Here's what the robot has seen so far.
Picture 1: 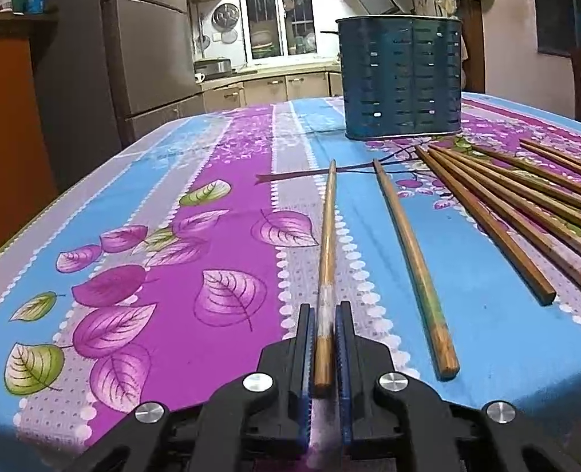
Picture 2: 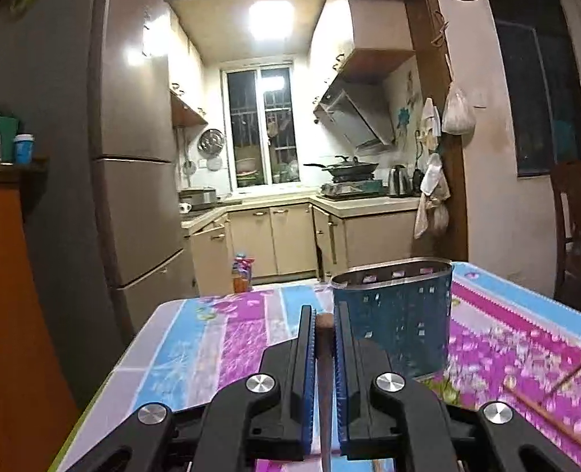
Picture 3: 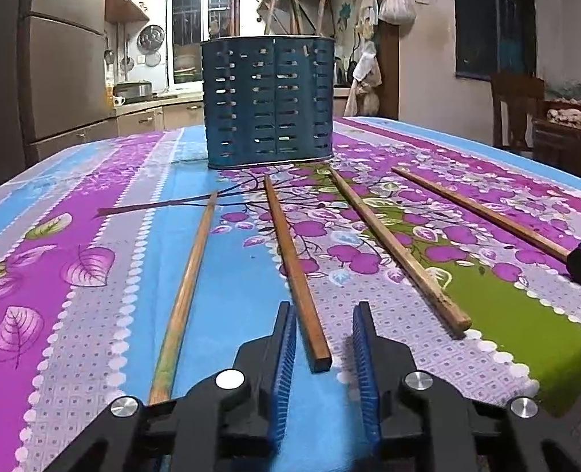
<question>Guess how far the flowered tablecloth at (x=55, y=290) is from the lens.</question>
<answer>6.3 inches</answer>
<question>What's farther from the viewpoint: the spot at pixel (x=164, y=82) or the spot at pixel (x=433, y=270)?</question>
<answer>the spot at pixel (x=164, y=82)</answer>
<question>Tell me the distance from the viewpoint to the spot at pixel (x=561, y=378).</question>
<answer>3.6 inches</answer>
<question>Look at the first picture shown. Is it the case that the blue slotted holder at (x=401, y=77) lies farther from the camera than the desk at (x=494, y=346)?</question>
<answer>yes</answer>
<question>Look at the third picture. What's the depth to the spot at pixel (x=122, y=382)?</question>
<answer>4.2 inches</answer>
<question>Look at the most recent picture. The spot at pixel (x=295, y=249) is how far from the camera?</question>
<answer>7.7 inches</answer>
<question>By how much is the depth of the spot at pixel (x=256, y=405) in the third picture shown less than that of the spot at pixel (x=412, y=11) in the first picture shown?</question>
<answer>73.2 inches</answer>
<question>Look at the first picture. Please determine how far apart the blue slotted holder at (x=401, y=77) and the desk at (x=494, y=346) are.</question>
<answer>12.5 inches</answer>
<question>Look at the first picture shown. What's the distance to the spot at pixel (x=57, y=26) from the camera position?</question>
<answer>28.0 inches</answer>
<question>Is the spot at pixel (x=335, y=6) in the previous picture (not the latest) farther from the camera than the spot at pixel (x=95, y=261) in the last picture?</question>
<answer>yes</answer>
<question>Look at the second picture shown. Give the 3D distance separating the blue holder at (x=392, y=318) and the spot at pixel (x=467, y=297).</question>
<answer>13.2 inches</answer>
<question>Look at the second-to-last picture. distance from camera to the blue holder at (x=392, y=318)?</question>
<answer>14.7 inches</answer>
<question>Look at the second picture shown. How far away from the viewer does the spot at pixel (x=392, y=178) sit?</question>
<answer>84.3 inches</answer>
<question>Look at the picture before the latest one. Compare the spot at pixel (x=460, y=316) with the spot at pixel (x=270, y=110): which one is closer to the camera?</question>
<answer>the spot at pixel (x=460, y=316)</answer>
